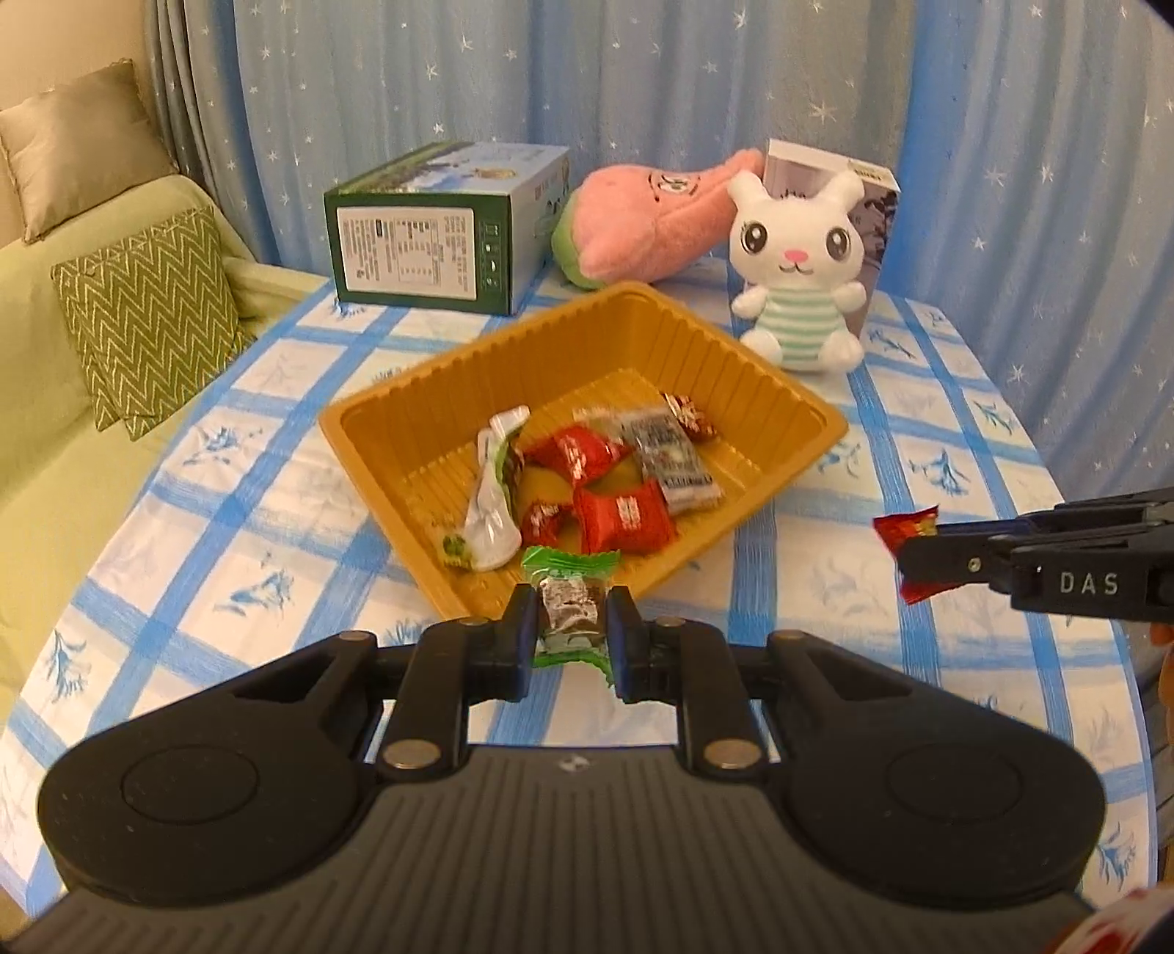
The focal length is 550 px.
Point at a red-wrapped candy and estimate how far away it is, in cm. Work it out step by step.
Position in the image: (629, 521)
Edge pixels: (580, 524), (668, 514)
Span in pixels = sqrt((668 - 580)^2 + (524 - 514)^2) = 89 px
Real span ≈ 5.5 cm
Distance = focal length * real span / span in pixels = 550 * 5.5 / 89 = 34.0 cm
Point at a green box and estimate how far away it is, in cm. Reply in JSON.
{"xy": [454, 223], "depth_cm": 46.8}
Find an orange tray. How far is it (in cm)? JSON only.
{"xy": [617, 346], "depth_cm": 43.9}
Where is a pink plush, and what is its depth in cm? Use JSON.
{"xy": [642, 223], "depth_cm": 49.8}
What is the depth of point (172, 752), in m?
0.049
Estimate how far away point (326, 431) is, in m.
0.307
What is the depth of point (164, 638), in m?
0.262
